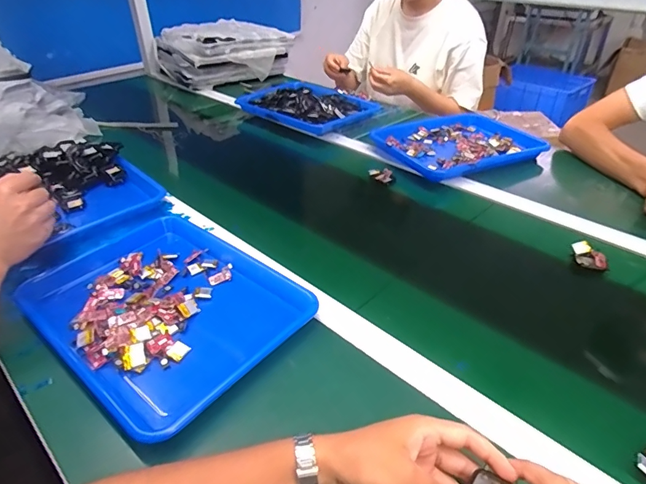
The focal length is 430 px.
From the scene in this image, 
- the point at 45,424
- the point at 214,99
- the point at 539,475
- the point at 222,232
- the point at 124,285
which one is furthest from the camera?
the point at 214,99

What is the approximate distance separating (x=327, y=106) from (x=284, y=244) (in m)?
0.54

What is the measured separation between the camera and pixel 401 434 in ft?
1.13

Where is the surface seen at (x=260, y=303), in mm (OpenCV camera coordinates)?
(-78, 77, 543)

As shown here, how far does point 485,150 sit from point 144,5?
0.99m

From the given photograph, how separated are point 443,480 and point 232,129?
4.087ft

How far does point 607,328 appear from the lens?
1007 mm

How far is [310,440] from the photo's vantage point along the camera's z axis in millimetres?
350

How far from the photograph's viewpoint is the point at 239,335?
1.658ft

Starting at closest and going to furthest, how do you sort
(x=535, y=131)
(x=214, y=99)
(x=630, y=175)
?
(x=630, y=175) < (x=214, y=99) < (x=535, y=131)

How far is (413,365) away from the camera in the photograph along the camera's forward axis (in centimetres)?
48.1

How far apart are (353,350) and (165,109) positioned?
3.860 feet

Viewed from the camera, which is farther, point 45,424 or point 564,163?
point 564,163

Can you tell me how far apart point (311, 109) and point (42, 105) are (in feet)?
1.91

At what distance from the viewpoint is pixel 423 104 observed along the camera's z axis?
1120 millimetres

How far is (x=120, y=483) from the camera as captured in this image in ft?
1.08

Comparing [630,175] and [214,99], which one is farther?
[214,99]

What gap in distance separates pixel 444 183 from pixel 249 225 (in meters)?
0.38

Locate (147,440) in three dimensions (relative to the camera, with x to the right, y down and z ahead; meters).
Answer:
(-0.159, 0.179, 0.390)

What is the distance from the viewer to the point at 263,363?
18.19 inches

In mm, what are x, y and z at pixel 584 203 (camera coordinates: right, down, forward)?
(468, -69, 775)

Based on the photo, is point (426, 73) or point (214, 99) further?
point (214, 99)

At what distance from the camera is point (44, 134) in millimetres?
927
